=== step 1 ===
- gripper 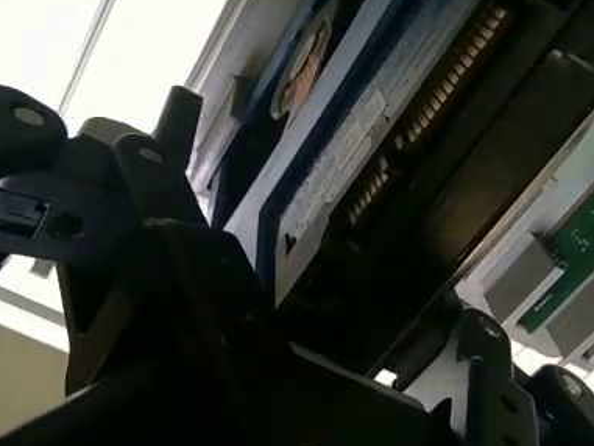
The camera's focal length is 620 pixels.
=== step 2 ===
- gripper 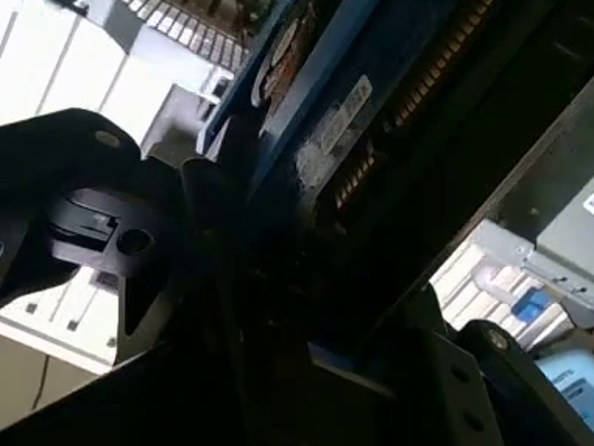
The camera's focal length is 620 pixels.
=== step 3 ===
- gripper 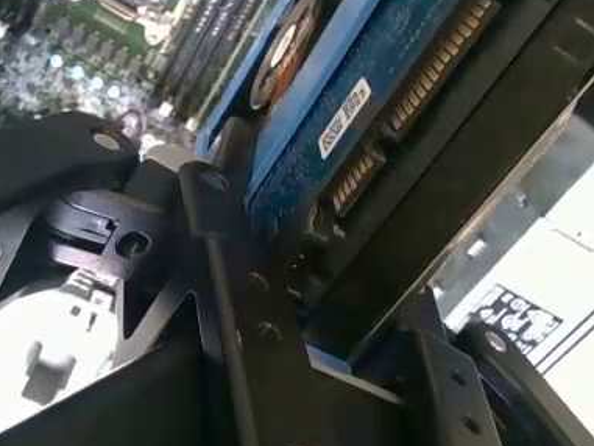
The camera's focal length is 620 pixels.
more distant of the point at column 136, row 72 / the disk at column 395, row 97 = the point at column 136, row 72
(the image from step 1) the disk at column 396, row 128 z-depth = 3.6 inches
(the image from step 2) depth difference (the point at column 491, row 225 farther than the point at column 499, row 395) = 7.9 inches
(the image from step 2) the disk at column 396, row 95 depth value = 3.7 inches
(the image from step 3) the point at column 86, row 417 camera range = 2.6 inches
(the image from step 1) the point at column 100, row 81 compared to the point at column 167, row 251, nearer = the point at column 167, row 251
